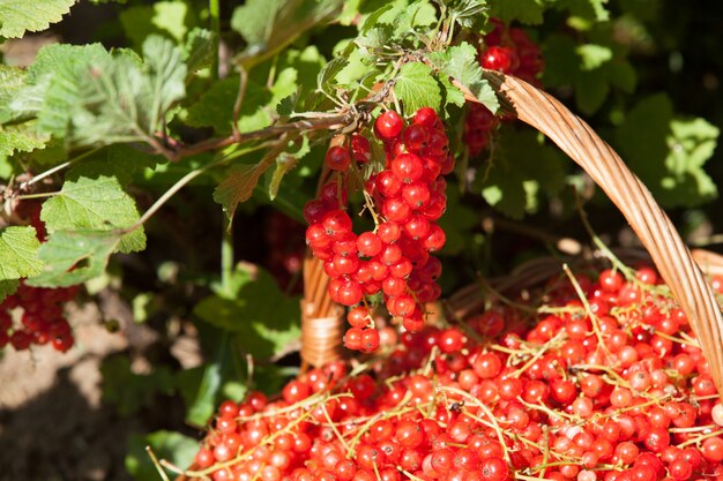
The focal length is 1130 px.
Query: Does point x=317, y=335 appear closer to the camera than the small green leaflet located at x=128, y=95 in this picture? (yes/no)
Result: no
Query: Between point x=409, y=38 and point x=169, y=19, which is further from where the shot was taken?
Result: point x=169, y=19
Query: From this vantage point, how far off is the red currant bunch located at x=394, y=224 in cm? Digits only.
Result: 38.9
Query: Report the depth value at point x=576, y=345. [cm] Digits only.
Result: 45.2
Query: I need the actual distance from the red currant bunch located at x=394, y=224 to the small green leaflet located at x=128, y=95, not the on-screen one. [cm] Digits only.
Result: 10.4
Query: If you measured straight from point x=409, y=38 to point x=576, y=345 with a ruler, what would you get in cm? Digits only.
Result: 14.1
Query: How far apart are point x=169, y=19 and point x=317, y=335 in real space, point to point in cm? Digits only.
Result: 16.1
